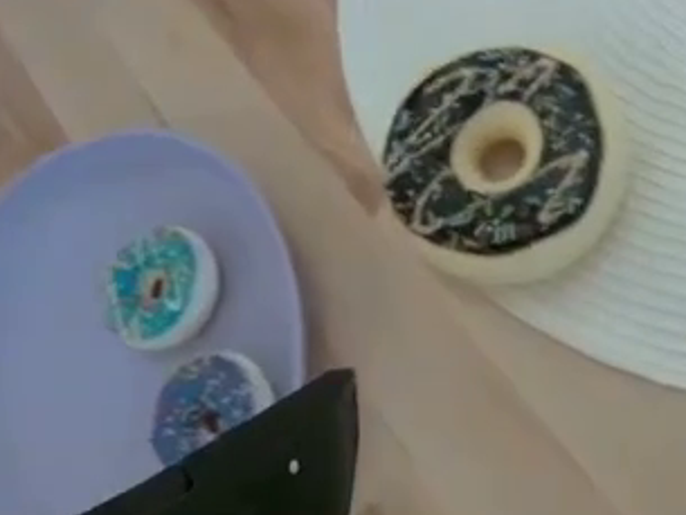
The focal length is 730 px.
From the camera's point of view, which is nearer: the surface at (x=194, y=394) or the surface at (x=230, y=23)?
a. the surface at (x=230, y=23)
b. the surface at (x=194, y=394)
b. the surface at (x=194, y=394)
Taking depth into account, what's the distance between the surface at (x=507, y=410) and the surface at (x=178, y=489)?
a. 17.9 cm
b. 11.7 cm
a. 17.9 cm
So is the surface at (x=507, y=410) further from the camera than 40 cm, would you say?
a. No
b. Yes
a. No
